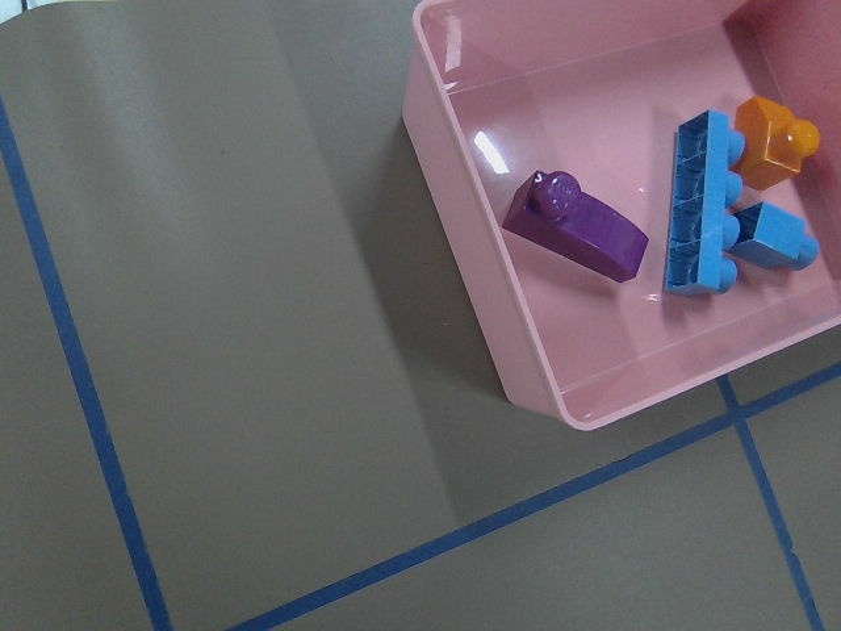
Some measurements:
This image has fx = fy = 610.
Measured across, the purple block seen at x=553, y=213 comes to 0.043 metres.
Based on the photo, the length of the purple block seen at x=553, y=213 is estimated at 0.096 metres.
